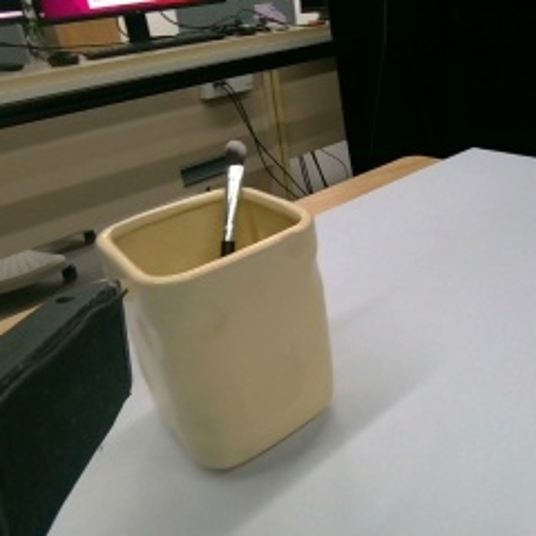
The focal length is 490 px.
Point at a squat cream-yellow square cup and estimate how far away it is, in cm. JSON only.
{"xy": [224, 313], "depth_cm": 19.0}
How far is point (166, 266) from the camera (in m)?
0.250
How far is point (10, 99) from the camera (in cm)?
112.5
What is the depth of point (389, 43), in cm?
137.2
